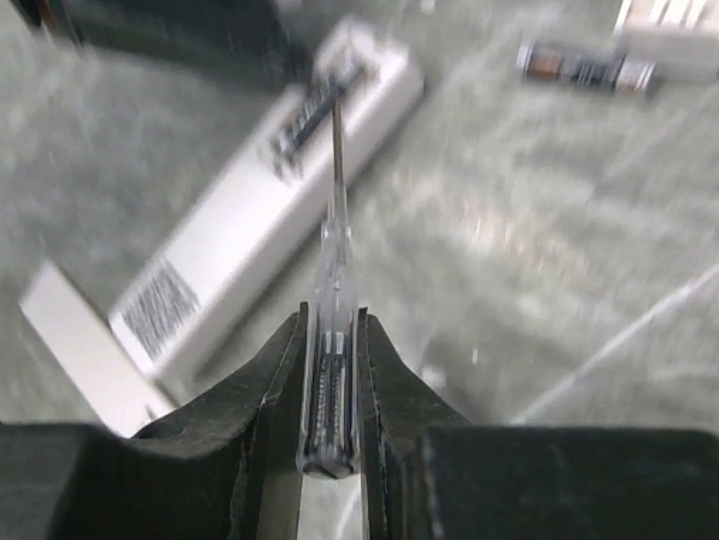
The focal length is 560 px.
Could you tell me how far apart the spot at <409, 411> and the spot at <642, 91> really are? Tell me briefly.
=> Around 140 mm.
Straight-line distance, the spot at <83, 124> to the spot at <495, 46>? Tell me briefly.
=> My estimate is 212 mm.
Relative to the camera, is the spot at <83, 124> nearer than the spot at <495, 46>? Reply YES or NO.
=> NO
Between the spot at <571, 186> and the spot at <409, 411>, what's closest to the camera? Tell me briefly.
=> I'd say the spot at <409, 411>.
If I drew a straight line from the spot at <549, 132> to the spot at <476, 161>, how long would it be? Tell me briefly.
=> About 25 mm apart.
